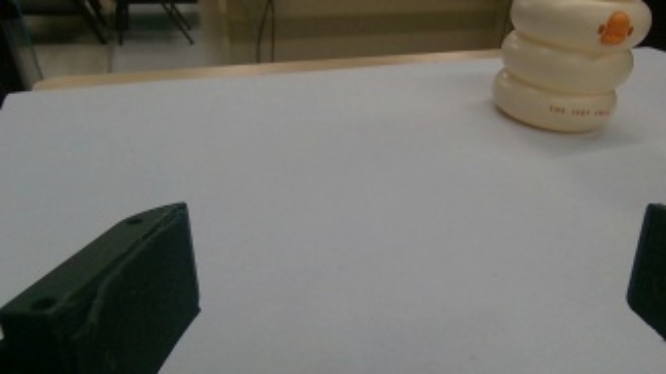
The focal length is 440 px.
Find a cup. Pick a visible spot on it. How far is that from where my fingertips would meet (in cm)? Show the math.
Where the fingertips would meet: at (405, 236), depth ≈ 11.2 cm
Cup: at (581, 25), depth ≈ 31.0 cm
Forward = object depth − fingertip depth = 31.0 − 11.2 = 19.8 cm
Right of the fingertips ≈ 14.5 cm
Down from the fingertips ≈ -13.8 cm
Total distance = √(forward² + right² + down²) = √(19.8² + 14.5² + (-13.8)²) = 28.2 cm
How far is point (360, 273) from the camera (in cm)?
20.2
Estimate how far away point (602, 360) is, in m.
0.171
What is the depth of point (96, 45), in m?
2.797
